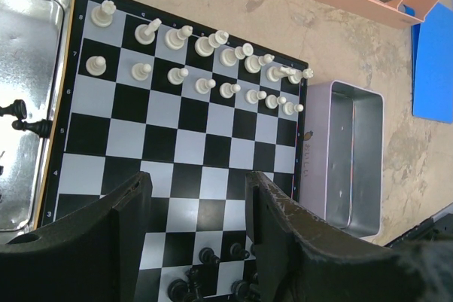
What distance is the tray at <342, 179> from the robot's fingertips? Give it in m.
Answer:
0.362 m
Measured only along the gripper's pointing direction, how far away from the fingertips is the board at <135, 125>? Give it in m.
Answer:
0.111 m
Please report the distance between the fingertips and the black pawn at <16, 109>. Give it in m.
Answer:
0.182 m
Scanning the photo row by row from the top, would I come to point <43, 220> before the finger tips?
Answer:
no
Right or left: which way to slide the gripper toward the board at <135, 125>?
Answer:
left
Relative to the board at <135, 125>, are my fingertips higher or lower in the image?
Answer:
lower
